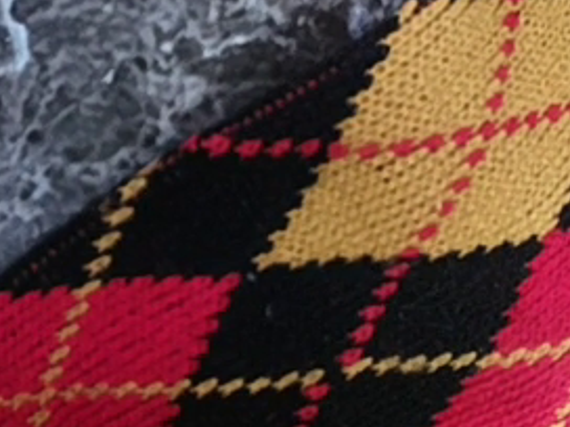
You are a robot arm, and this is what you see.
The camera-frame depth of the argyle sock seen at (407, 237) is 95 millimeters.
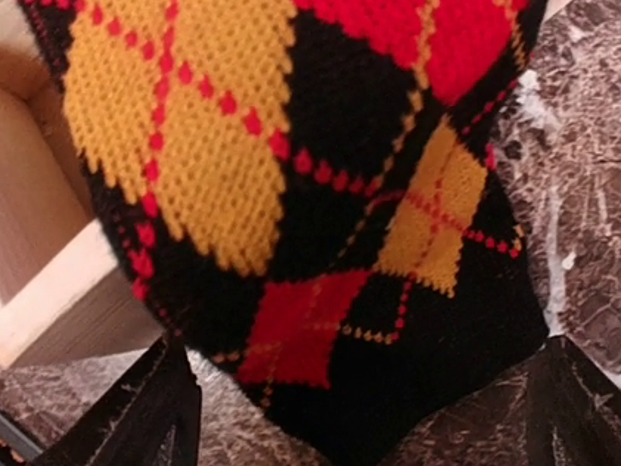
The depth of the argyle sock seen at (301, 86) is 58 millimeters.
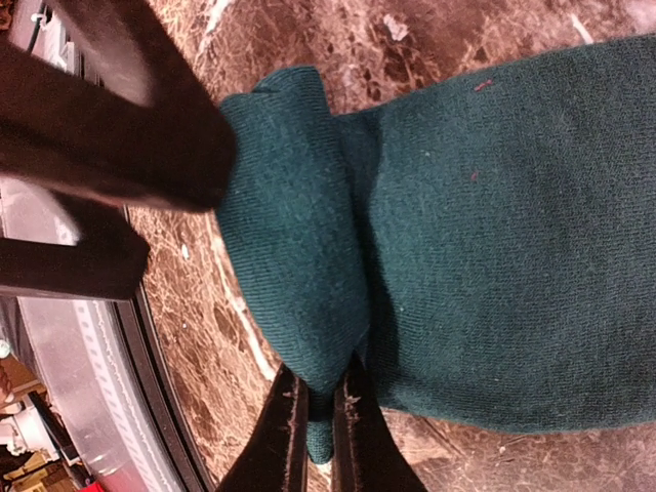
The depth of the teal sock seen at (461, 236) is 66 millimeters.
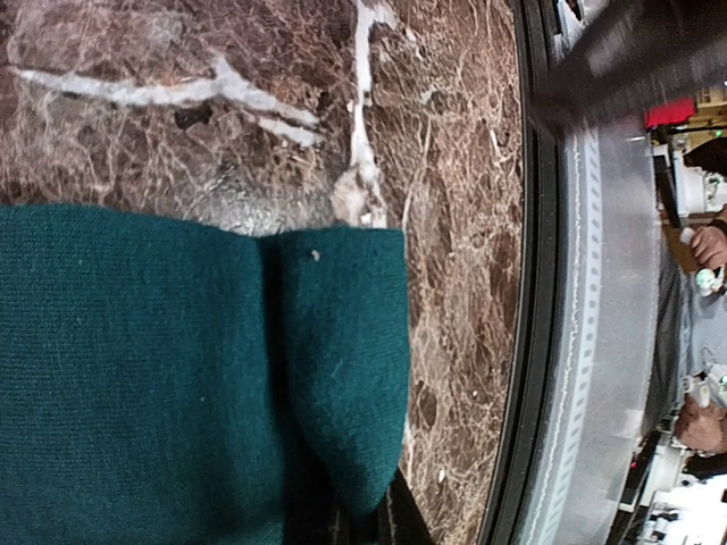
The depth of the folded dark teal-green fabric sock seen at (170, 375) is 64 millimeters.
